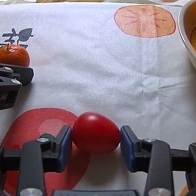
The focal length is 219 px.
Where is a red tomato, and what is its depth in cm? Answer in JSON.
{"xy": [96, 132], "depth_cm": 13.1}
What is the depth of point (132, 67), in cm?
21.9
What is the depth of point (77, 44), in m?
0.249
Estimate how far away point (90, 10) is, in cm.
29.8
